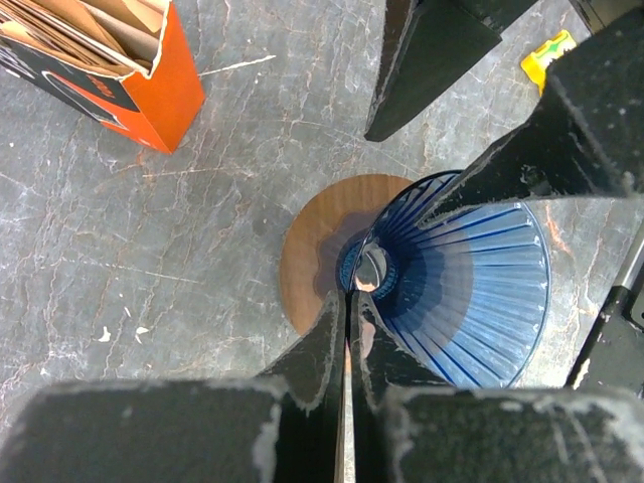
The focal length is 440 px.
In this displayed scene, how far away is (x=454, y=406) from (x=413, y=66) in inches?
4.92

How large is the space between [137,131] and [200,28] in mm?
112

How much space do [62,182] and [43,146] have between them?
0.030 meters

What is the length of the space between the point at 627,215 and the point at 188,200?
1.310 ft

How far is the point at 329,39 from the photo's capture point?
1.221 ft

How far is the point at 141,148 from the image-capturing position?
34.5cm

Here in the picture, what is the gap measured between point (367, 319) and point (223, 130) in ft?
0.921

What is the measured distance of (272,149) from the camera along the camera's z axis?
35.8 centimetres

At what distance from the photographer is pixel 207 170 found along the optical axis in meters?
0.350

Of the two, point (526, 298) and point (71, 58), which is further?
point (71, 58)

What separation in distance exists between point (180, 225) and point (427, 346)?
0.230 metres

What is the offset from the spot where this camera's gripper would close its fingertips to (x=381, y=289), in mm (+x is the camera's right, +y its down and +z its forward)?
(19, 3, 53)

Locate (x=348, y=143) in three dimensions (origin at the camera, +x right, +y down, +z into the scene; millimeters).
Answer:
(23, -82, 366)

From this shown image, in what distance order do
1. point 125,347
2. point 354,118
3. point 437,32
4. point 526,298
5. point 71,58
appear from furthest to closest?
point 354,118 > point 125,347 > point 71,58 > point 526,298 > point 437,32

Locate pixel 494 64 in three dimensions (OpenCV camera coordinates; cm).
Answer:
(16.0, -16.3, 39.1)

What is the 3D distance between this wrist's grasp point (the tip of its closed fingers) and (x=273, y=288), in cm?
20.6

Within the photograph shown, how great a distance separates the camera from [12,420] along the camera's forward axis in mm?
318

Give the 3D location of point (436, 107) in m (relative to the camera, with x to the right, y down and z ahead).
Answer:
(0.102, -0.119, 0.379)

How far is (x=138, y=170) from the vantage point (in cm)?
34.3

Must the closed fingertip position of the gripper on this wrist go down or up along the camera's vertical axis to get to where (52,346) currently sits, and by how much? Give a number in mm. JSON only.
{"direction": "down", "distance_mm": 56}

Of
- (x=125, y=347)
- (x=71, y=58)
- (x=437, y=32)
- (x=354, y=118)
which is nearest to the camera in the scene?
(x=437, y=32)

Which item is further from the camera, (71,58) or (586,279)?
(586,279)

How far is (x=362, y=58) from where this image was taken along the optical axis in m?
0.375

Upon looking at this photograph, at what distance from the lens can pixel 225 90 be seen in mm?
357

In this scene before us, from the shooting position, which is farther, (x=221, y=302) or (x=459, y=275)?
(x=221, y=302)

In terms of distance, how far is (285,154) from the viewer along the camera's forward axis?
1.177 feet

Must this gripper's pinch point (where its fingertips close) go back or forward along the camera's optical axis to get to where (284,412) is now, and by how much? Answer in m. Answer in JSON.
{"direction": "back", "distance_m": 0.113}
